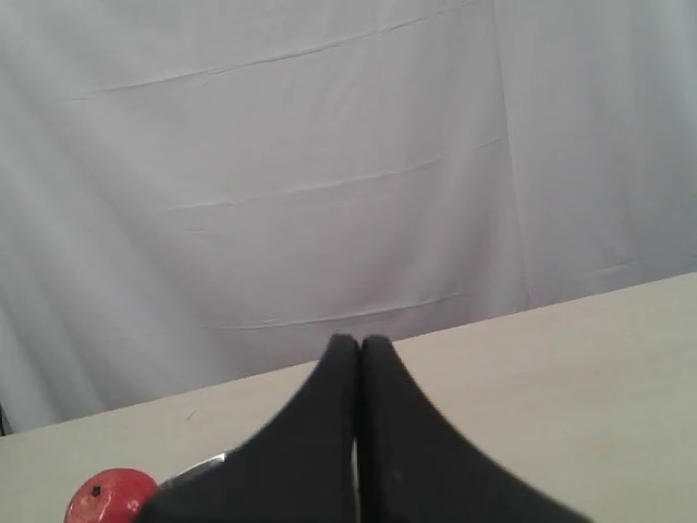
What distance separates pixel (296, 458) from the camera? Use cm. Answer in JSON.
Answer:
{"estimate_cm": 6.8}
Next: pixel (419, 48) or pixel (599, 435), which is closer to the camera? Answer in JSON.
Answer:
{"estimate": "pixel (599, 435)"}
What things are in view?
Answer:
A round red object, a curved metallic rim, a light-coloured table, a white cloth backdrop and the dark gripper fingers.
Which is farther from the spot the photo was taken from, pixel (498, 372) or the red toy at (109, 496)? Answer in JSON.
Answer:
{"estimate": "pixel (498, 372)"}
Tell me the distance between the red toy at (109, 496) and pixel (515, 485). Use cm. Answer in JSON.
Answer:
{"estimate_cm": 48.6}
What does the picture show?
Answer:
A dark gripper is over a pale tabletop, with a round red object and part of a metallic rim beside it and a white cloth hanging behind.
